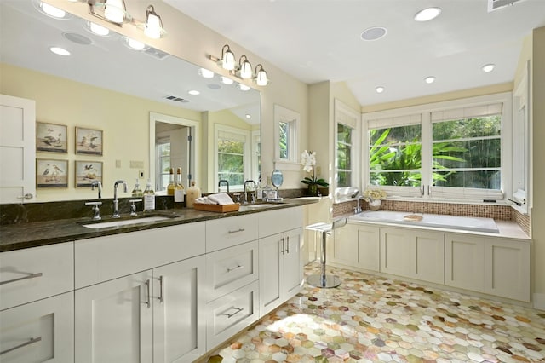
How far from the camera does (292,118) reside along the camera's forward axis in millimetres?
3602

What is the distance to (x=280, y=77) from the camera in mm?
3418

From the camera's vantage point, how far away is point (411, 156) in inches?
168

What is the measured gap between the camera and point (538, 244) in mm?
2551

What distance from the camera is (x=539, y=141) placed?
8.28 ft

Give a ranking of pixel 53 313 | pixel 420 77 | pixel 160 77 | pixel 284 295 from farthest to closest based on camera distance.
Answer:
pixel 420 77 → pixel 284 295 → pixel 160 77 → pixel 53 313

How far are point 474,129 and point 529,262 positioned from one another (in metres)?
1.95

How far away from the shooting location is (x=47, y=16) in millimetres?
1565

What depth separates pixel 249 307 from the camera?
2154 mm

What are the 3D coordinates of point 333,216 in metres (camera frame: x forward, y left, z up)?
(3.84, -0.85, -0.49)

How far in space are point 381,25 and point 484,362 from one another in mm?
2686

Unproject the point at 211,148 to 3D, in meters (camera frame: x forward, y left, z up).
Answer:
(2.51, 0.56, 0.30)

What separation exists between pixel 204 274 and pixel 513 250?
9.51 feet

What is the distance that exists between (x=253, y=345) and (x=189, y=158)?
1.54 meters

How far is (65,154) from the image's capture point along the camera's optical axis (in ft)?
5.35

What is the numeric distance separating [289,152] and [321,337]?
2.20m

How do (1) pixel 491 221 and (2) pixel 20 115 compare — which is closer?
(2) pixel 20 115

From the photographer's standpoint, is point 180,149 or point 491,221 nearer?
point 180,149

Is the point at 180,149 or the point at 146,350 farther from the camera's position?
the point at 180,149

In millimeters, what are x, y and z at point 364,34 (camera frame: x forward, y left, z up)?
(2590, -871, 1385)

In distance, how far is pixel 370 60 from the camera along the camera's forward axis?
3.15 metres

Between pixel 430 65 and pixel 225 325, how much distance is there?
3.65m

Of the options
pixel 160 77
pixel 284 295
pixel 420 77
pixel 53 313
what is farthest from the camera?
pixel 420 77
